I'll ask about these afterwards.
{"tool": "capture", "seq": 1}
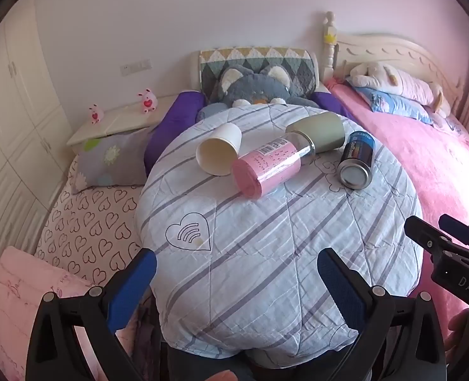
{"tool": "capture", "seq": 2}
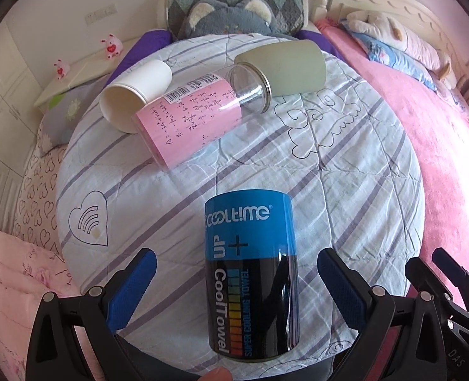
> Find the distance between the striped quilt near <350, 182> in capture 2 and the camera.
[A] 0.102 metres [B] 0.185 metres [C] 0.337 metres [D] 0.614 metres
B
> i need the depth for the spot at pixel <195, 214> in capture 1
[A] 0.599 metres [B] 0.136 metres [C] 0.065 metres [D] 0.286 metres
D
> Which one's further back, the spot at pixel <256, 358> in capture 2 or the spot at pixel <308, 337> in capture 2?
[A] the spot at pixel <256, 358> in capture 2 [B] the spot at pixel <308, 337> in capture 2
B
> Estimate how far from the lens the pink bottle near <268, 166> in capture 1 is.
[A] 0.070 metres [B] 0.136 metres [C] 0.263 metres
C
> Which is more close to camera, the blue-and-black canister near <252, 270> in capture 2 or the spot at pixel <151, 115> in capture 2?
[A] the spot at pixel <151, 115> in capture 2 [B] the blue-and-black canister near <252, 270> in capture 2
B
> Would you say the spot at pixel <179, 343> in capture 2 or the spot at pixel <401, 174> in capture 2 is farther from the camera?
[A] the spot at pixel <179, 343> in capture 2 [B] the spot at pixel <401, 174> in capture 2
B
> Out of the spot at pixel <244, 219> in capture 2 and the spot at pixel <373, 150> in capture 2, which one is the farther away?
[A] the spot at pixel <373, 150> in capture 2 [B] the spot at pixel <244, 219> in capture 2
A
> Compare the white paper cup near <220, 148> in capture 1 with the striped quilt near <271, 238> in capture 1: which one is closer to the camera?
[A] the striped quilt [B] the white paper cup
A
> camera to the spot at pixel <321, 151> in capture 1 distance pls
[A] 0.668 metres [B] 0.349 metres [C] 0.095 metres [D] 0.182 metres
B
